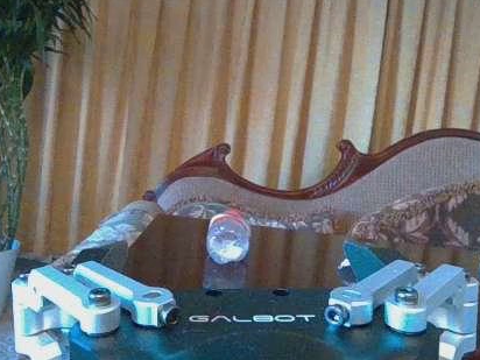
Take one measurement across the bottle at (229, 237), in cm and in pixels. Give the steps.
Physical size ~ 6.6 cm
Edges: (207, 237), (249, 237)
Apparent size = 249 - 207 = 42 px
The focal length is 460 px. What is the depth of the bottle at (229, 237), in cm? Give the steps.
Distance = focal length * physical size / apparent size = 460 * 6.6 / 42 = 72.3 cm
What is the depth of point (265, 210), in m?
1.981
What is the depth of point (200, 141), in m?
2.653
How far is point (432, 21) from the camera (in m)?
2.618
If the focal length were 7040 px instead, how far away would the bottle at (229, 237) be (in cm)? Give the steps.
Distance = focal length * physical size / apparent size = 7040 * 6.6 / 42 = 1106.3 cm
